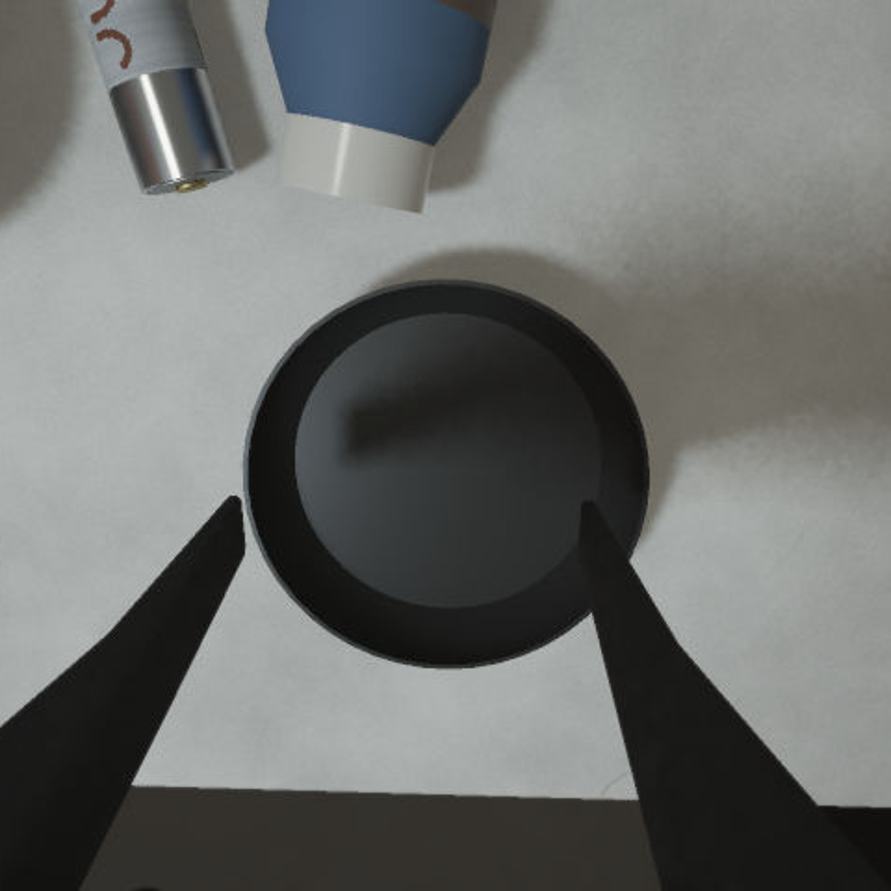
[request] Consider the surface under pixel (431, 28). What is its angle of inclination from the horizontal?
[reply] Approx. 34 deg.
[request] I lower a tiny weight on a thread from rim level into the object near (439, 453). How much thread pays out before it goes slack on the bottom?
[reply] Approx. 0.6 inches.
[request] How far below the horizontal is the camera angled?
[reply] Approx. 75 deg.
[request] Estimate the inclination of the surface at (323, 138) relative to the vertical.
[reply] Approx. 72 deg.
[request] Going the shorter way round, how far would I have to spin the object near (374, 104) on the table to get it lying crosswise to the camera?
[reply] Approx. 78 deg.
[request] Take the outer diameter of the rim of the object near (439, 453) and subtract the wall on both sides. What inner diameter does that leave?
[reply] Approx. 3.5 inches.
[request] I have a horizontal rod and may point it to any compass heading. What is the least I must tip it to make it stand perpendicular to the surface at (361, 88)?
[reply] Approx. 64 deg.
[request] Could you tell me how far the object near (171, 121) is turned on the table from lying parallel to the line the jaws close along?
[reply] Approx. 75 deg.
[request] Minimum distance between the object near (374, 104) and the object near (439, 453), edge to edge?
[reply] Approx. 0.5 inches.
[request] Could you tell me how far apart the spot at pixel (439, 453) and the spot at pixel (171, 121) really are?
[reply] Approx. 3.6 inches.
